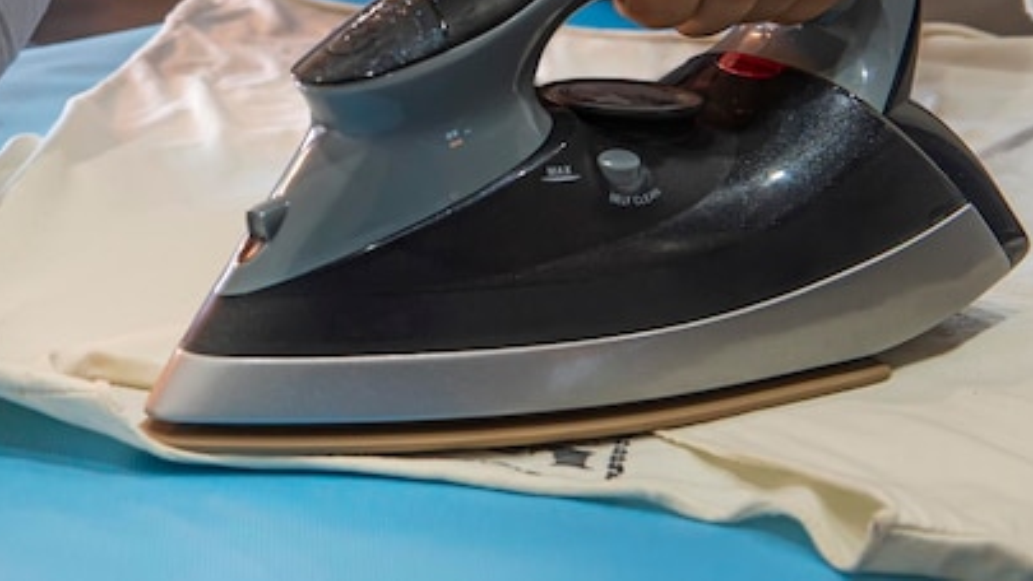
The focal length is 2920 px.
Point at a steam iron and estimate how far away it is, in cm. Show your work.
Location: (585, 207)
Edges: (179, 345), (945, 131)
Apparent size = √((945 − 179)² + (345 − 131)²) = 795 px
Actual size ≈ 24.5 cm
Depth = focal length × actual size / apparent size = 2920 × 24.5 / 795 = 90.0 cm
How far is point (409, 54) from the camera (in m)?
0.880
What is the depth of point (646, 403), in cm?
89.5
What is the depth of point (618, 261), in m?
0.902
